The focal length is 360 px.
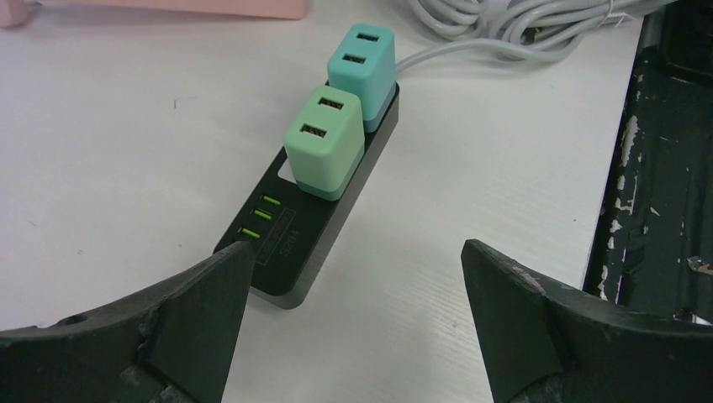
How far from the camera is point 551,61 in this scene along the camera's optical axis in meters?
0.287

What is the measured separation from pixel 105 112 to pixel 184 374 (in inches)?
10.46

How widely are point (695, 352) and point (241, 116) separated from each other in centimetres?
27.4

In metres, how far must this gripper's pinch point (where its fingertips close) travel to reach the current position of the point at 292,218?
0.059

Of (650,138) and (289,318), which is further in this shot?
(650,138)

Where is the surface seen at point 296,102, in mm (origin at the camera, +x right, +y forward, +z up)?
(-50, 275, 76)

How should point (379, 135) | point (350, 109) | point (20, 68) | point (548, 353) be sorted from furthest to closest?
1. point (20, 68)
2. point (379, 135)
3. point (350, 109)
4. point (548, 353)

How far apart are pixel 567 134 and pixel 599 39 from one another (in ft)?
0.362

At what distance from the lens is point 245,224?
19.6 cm

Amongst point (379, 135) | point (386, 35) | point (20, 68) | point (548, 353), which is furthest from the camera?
point (20, 68)

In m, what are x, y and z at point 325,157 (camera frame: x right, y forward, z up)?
(-0.016, 0.163, 0.020)

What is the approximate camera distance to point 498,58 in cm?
29.1

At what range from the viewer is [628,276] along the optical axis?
0.208m

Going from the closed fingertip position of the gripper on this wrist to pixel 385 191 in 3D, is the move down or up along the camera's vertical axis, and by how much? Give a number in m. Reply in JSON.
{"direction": "up", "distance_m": 0.026}

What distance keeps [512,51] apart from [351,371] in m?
0.246

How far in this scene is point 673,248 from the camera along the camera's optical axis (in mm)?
214

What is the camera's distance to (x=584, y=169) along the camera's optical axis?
24.3cm

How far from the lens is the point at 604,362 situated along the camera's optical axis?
63 mm

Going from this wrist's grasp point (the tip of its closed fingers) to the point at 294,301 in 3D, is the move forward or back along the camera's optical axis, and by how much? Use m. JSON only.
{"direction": "forward", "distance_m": 0.047}

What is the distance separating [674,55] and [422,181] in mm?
227

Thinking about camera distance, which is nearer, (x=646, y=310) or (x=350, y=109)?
(x=350, y=109)

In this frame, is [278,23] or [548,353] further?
[278,23]

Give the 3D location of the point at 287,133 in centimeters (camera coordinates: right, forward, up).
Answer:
(-3.4, 16.6, 3.2)

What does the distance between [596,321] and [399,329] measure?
140 mm

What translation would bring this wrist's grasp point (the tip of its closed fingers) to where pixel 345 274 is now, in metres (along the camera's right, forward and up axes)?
(-0.008, 0.064, -0.024)

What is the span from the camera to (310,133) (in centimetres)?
16.6

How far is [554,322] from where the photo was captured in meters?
0.079
